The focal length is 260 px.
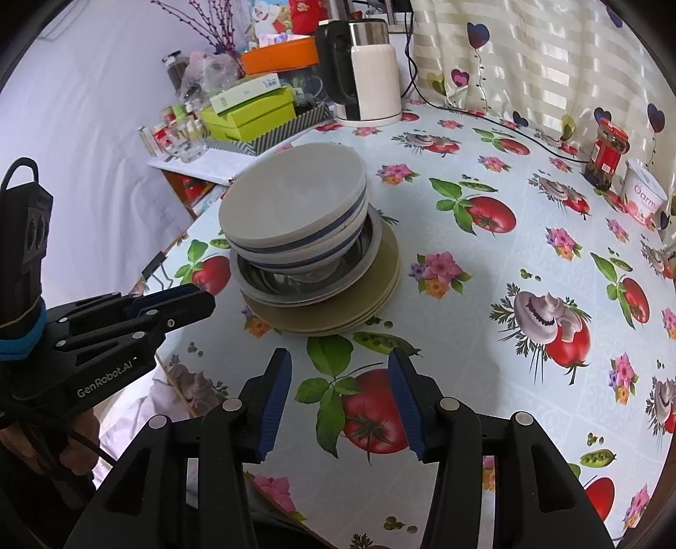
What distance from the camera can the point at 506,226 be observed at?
0.25 metres

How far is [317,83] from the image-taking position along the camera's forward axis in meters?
0.52

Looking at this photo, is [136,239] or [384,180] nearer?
[384,180]

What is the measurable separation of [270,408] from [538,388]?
209 millimetres

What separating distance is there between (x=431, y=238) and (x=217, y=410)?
0.25 m

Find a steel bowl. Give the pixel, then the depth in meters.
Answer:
(293, 282), 0.197 meters

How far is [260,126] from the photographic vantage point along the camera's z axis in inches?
18.11

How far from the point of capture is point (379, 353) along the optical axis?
0.20 metres

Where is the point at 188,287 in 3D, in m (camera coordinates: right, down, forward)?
(-0.108, 0.000, 0.166)

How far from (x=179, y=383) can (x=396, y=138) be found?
48.8cm

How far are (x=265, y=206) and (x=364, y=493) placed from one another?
0.21m

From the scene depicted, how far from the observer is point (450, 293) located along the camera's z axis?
0.22 meters

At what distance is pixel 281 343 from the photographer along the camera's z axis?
22.6 centimetres

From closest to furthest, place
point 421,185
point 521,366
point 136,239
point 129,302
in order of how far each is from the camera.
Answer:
point 129,302 < point 521,366 < point 421,185 < point 136,239

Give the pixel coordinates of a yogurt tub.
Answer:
(642, 194)

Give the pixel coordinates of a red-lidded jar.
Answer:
(604, 156)

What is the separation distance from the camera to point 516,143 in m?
0.36

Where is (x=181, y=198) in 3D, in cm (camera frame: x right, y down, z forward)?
(-68.2, -38.9, 94.0)

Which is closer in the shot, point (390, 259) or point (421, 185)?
point (390, 259)

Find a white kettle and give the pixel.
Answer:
(367,80)

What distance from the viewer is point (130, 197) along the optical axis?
764 millimetres
